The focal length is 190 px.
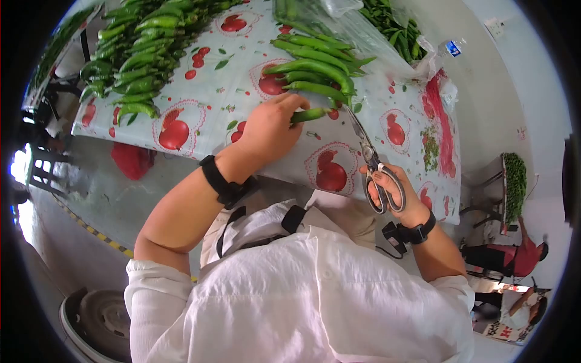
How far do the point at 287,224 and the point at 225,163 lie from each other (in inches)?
5.76

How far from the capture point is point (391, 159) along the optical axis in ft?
1.226

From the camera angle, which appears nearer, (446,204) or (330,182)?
(330,182)

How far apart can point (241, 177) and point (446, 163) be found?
595 mm

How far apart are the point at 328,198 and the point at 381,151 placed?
0.566 ft

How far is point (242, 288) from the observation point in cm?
14.9

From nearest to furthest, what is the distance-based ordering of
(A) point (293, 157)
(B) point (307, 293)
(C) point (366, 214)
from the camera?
(B) point (307, 293) < (A) point (293, 157) < (C) point (366, 214)

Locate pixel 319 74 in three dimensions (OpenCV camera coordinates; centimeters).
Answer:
(5.1, -21.2, 32.2)

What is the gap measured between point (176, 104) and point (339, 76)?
309 mm

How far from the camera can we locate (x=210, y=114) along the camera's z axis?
0.946 ft

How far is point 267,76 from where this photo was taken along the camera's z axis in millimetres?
319

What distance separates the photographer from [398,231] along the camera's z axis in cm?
30.3

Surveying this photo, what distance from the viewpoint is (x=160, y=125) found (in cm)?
26.5

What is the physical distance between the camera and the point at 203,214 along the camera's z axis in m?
0.231

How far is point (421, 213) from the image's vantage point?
26.4cm

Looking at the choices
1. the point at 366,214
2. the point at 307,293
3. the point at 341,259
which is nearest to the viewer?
the point at 307,293

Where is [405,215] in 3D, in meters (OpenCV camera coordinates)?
(0.201, 0.062, 0.287)

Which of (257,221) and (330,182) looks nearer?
(330,182)

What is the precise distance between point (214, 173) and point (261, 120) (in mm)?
94

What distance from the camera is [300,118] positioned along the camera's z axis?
0.248m

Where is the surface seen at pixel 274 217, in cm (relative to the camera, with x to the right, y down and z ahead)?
(-4.0, 7.4, 37.3)

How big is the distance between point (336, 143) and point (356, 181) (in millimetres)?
82

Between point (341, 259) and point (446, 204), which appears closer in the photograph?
point (341, 259)
